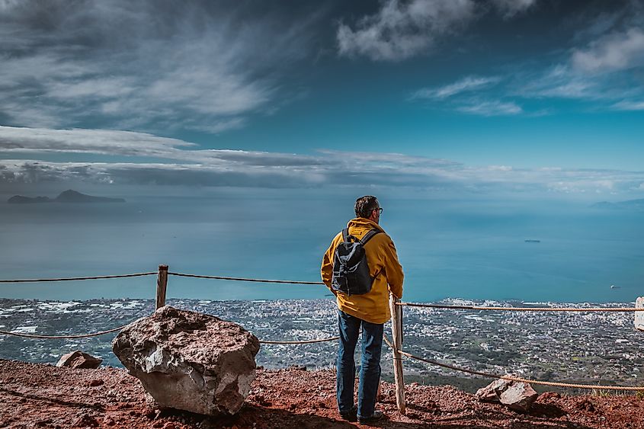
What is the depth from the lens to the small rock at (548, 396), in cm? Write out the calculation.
Edges: (538, 399), (561, 395)
Real size across the view ≈ 27.2 cm
Size in the image = √((561 − 538)² + (399 − 395)²) = 23 px
Focal length ≈ 480 px
Depth = focal length × real size / size in the image = 480 × 27.2 / 23 = 567.7 cm
